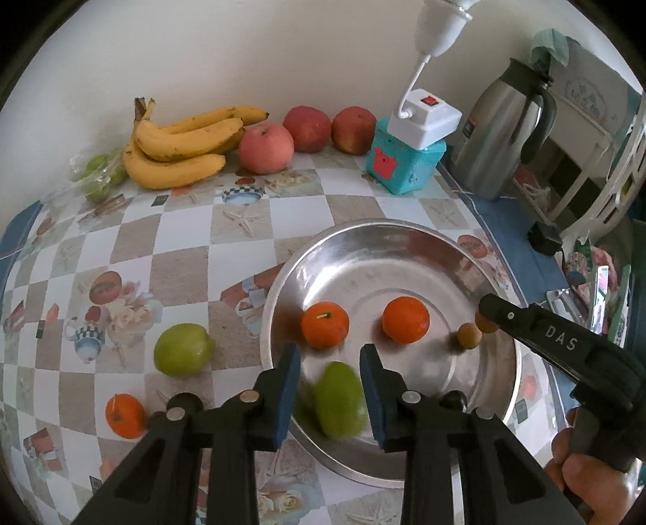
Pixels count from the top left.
what depth is the green fruit at x=183, y=349 at
Round it. about 15 cm
From the steel plate at x=404, y=250, how far is the teal box at x=404, y=168? Round it. about 11 cm
What's the depth of the small brown fruit at x=469, y=335 in this frame? Round it. about 19 cm
the camera and the green mango at x=338, y=400 less than 7 cm apart? Write 1 for yes and 0 for no. 0
Which has the larger distance to the camera, the steel kettle at x=505, y=129 or the white socket adapter at x=428, y=121? the steel kettle
How far apart, point to point, are the green mango at x=338, y=400 and the green fruit at x=183, y=349? Round it. about 11 cm
Need depth of the steel plate at x=404, y=250 from the camera. Round it. about 24 cm
